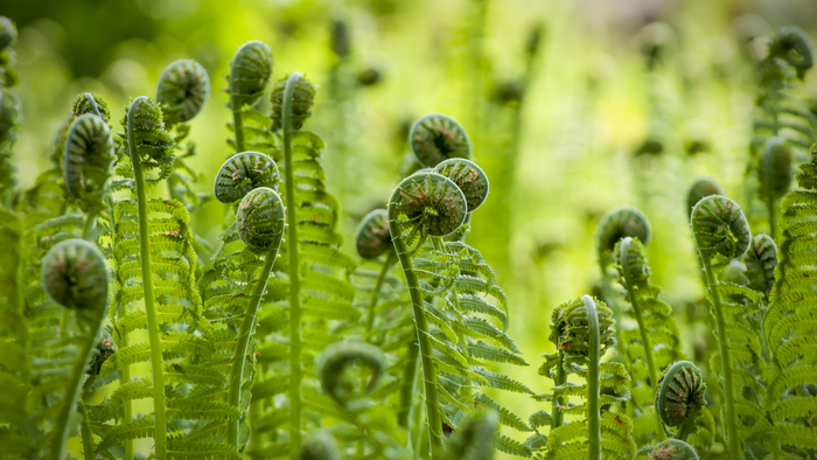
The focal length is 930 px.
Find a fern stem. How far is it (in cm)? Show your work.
Position in the image: (292, 272)
Opposite edges: (292, 72), (295, 458)
Size in the image = √((295 - 292)² + (458 - 72)²) = 386 px
Physical size ≈ 19.6 cm
Depth = focal length × physical size / size in the image = 930 × 19.6 / 386 = 47.2 cm
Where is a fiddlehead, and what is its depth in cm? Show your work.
Position in the image: (248, 83)
Opposite edges: (236, 151), (257, 41)
Size in the image = √((257 - 236)² + (151 - 41)²) = 112 px
Physical size ≈ 6.0 cm
Depth = focal length × physical size / size in the image = 930 × 6.0 / 112 = 49.8 cm
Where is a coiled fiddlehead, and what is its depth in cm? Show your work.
Position in the image: (424, 222)
Opposite edges: (421, 173), (433, 444)
Size in the image = √((433 - 421)² + (444 - 173)²) = 271 px
Physical size ≈ 12.2 cm
Depth = focal length × physical size / size in the image = 930 × 12.2 / 271 = 41.9 cm
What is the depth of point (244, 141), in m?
0.522
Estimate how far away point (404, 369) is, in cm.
50.6
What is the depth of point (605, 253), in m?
0.548
